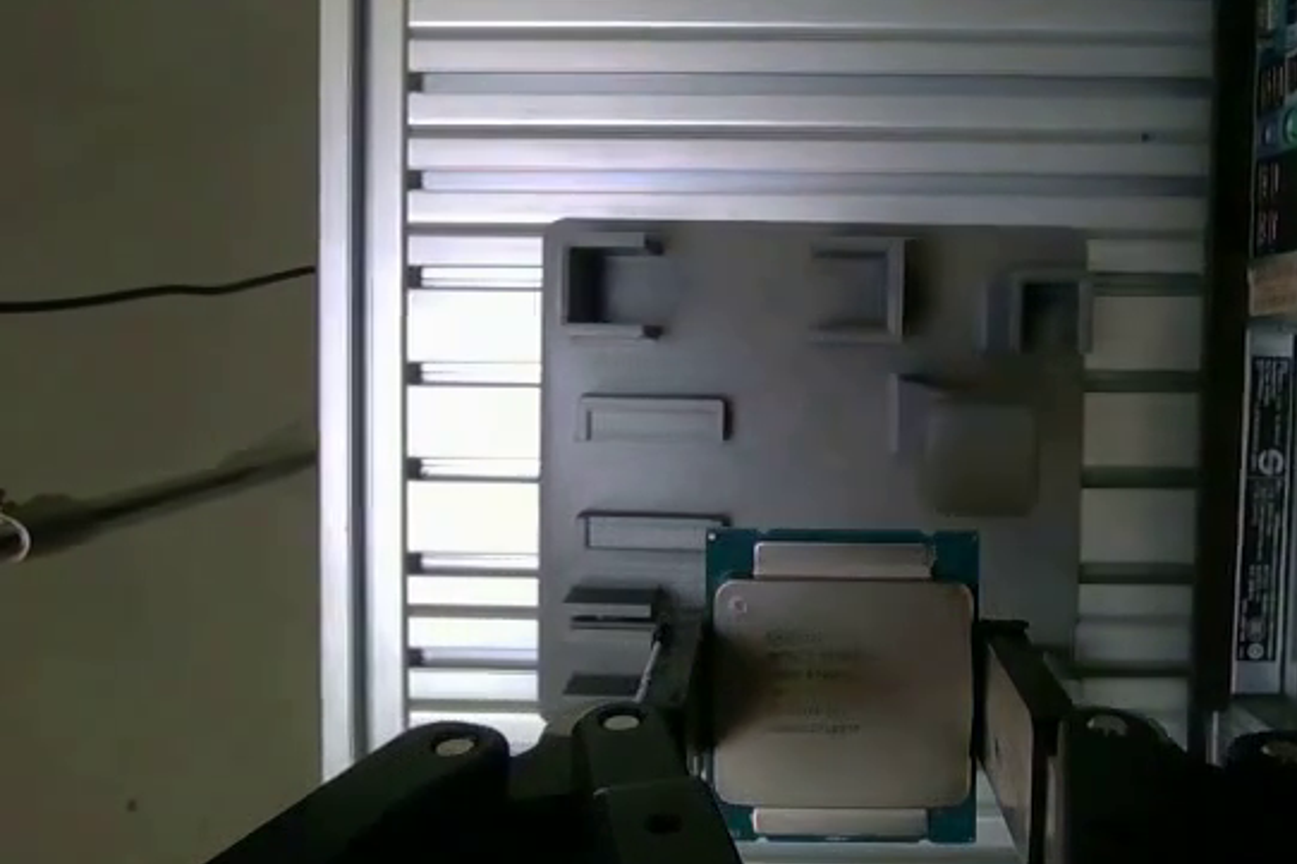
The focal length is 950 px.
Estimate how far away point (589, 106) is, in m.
0.384
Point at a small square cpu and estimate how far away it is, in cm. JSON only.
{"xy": [843, 630], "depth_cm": 15.6}
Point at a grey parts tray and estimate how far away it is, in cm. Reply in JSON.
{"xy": [747, 372], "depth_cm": 37.9}
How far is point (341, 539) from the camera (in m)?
0.390
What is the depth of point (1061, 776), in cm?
10.4
